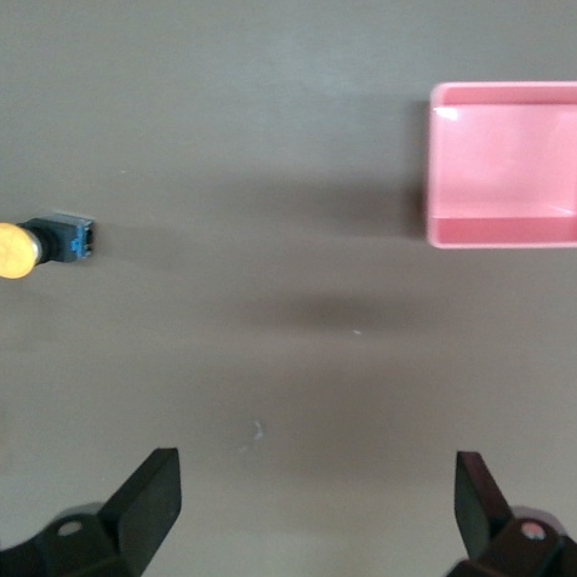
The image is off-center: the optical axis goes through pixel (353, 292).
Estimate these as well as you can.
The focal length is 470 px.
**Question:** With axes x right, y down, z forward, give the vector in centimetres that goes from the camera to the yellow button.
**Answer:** (-23.5, -2.8, 31.8)

